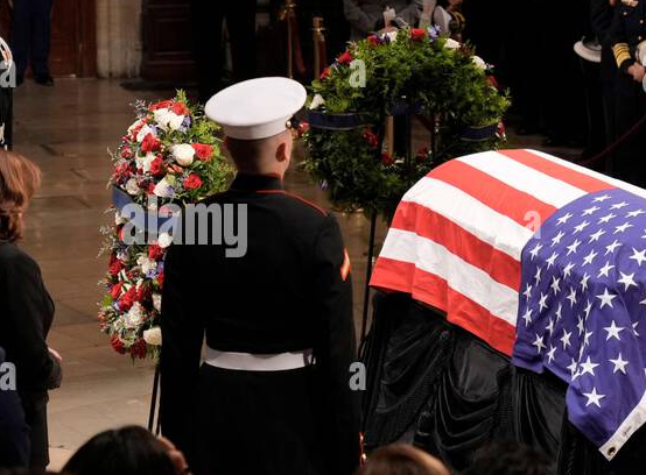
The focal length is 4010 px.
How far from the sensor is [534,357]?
39.8 feet

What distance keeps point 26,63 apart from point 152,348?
19780 mm

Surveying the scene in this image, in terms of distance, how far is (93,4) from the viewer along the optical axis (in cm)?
3432

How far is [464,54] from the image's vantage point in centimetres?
1518

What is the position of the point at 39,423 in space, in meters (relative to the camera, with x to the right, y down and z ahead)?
(-0.75, 0.49, 10.58)

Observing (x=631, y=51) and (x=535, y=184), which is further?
(x=631, y=51)

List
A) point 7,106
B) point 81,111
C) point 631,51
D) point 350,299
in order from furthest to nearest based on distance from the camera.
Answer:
point 81,111, point 631,51, point 7,106, point 350,299

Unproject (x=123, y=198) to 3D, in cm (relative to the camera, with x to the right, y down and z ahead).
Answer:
(-67, -13, 1342)

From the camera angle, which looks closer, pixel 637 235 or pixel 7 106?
pixel 637 235

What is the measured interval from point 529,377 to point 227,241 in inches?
112

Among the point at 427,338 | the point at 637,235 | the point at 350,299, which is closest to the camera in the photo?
the point at 350,299

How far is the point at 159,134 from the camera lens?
1325cm

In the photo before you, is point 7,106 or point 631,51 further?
point 631,51

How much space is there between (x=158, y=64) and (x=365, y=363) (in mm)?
18792

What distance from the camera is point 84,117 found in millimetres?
29983

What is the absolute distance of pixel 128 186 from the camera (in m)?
13.2

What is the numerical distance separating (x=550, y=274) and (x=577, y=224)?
0.27 metres

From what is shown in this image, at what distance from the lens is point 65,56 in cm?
3440

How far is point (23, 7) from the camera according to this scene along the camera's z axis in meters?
32.1

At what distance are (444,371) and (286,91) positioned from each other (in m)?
3.62

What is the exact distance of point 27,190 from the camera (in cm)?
1027

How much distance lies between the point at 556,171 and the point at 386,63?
1.61m

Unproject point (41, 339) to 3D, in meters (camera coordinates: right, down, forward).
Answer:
(-0.71, 0.26, 10.06)
